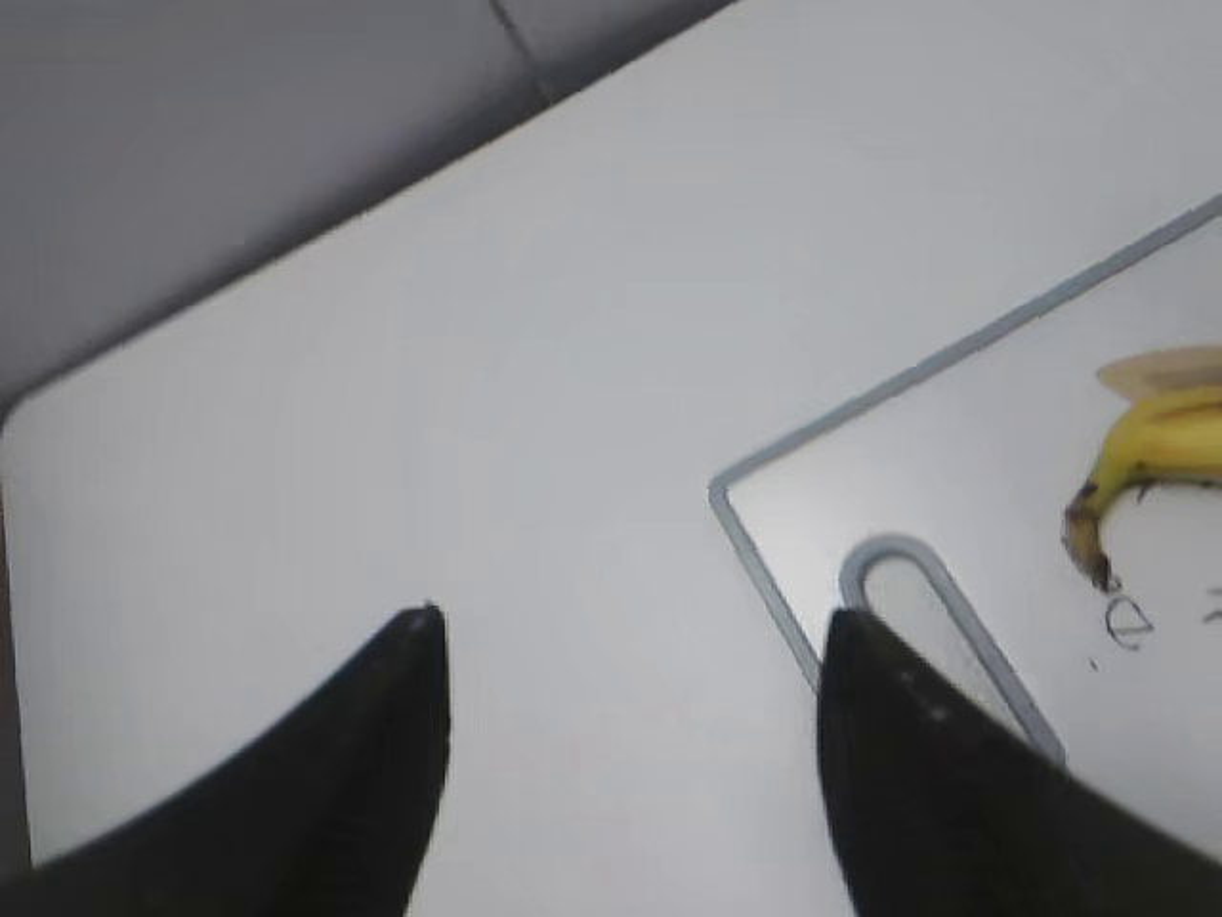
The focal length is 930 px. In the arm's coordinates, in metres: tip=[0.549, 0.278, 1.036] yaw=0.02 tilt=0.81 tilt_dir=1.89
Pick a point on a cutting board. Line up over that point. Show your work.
Cutting board: pixel (802, 507)
Where the gripper would land: (830, 790)
Error right in the image ≈ -0.002 m
Error up in the image ≈ 0.110 m
Image right, in the arm's axes = (cos(yaw), sin(yaw)) = (cos(0.02), sin(0.02)) = (1.000, 0.020)
Image up, in the arm's axes = (-sin(yaw), cos(yaw)) = (-0.020, 1.000)
Move = error right × image right + error up × image up = -0.002 × (1.000, 0.020) + 0.110 × (-0.020, 1.000) = (-0.004, 0.110) m
Goal = tip + move = (0.549, 0.278) + (-0.004, 0.110) = (0.545, 0.388) m
Distance to move = √((-0.004)² + 0.110²) = 0.110 m
Lined up before moving (within 0.02 m)? 0.110 ≥ 0.02, so no
